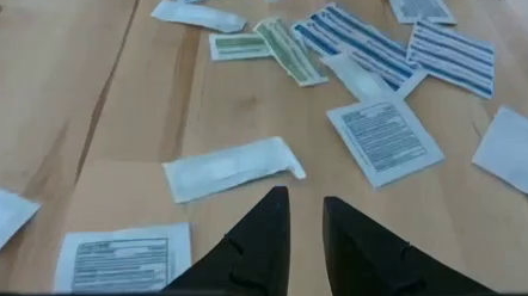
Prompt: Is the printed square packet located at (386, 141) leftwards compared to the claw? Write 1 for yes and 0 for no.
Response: 0

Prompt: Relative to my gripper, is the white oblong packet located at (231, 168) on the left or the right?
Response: left

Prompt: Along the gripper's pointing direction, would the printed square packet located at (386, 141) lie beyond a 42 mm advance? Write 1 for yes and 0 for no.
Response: 1

